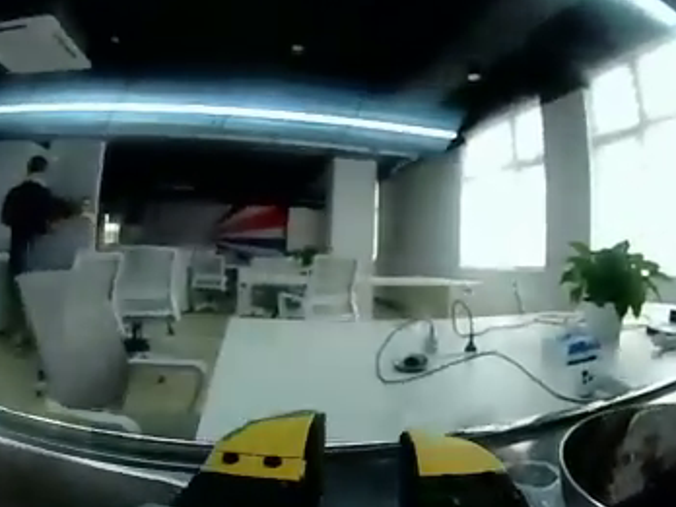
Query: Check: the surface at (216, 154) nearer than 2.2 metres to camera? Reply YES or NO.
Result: NO
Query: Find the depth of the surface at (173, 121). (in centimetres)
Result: 421.0 centimetres
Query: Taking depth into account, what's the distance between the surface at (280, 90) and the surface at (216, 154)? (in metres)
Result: 1.508 metres
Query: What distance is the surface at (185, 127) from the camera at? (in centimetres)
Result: 434.9 centimetres
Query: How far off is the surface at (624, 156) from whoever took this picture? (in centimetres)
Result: 278.1 centimetres
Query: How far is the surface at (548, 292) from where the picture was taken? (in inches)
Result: 139.6 inches
